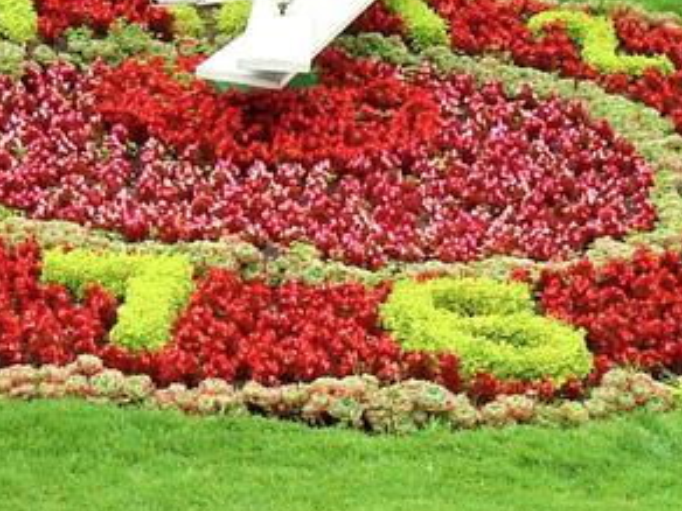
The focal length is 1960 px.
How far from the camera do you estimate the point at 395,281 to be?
898 cm

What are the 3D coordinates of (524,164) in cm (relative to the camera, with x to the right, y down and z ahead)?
(98, -49, 1045)

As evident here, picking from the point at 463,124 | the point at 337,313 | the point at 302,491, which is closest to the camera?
the point at 302,491

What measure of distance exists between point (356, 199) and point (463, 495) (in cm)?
281

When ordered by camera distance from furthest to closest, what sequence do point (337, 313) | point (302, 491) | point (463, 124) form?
point (463, 124), point (337, 313), point (302, 491)

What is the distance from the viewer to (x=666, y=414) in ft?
26.6

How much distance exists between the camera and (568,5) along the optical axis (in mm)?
12401

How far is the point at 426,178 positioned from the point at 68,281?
2208 mm

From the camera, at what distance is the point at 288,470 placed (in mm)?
7447

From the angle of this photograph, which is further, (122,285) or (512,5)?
(512,5)

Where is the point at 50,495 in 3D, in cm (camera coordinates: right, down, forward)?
(-105, 87, 718)

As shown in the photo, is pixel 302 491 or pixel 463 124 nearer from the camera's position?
pixel 302 491

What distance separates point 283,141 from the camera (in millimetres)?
10255

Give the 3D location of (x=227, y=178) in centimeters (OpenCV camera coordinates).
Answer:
(-57, -39, 994)

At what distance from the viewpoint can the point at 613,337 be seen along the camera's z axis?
28.2 feet

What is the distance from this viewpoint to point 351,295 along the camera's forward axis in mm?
8814

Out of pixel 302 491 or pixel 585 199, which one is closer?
pixel 302 491

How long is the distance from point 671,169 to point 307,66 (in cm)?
208

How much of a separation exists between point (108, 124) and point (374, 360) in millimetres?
2788

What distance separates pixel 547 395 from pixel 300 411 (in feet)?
3.42

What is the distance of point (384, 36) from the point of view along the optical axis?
11562 mm

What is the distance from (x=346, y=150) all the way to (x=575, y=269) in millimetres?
1628

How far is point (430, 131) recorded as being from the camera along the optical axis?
1054 cm
